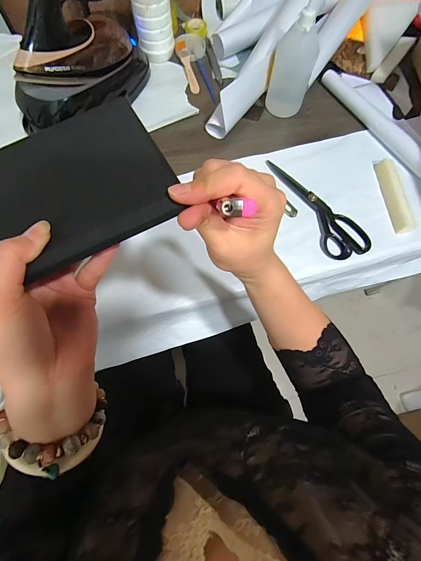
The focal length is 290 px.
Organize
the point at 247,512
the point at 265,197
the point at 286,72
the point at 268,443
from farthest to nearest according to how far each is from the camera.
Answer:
the point at 286,72
the point at 268,443
the point at 247,512
the point at 265,197

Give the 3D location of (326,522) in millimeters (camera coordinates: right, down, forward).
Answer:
(81, 171, 205)

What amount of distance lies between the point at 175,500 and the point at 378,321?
1266 mm

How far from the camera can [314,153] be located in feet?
1.860

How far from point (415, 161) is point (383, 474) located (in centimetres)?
56.9

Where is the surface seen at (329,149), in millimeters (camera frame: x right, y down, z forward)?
(234, -258, 574)

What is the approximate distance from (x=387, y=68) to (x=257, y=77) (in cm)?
32.3

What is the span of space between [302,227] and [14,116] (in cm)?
64.8

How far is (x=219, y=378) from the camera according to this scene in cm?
57.7

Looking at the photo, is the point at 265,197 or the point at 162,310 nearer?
the point at 265,197

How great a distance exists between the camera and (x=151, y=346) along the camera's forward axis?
52.7cm

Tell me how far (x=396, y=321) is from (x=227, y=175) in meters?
1.337

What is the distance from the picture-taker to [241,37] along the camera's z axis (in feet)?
2.067

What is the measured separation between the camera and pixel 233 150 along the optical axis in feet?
1.962

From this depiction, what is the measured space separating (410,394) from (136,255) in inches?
49.20

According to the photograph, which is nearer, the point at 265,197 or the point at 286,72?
the point at 265,197

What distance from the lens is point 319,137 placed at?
621 millimetres

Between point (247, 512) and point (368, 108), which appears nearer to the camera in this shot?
point (247, 512)

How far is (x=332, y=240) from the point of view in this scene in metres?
0.519

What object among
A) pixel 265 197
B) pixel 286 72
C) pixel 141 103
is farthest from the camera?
pixel 141 103

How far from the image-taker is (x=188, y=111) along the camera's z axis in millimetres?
620

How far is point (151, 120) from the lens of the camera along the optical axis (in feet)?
1.987

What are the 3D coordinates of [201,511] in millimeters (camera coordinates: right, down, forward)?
(-7, 177, 223)
